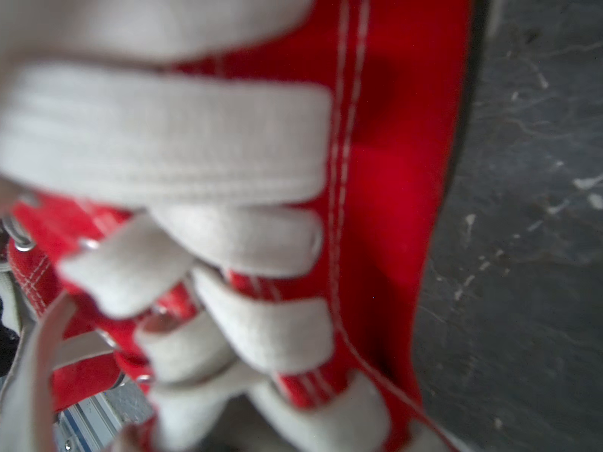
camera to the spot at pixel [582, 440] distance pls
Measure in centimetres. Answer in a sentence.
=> It's 8.6 cm away.
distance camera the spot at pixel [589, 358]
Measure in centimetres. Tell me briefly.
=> Around 8.5 cm.
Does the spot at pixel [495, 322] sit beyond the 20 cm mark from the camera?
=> No.
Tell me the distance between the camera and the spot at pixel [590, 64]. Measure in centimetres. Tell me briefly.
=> About 8.4 cm.
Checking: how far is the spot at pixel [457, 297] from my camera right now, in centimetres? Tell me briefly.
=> Maybe 10.0 cm.
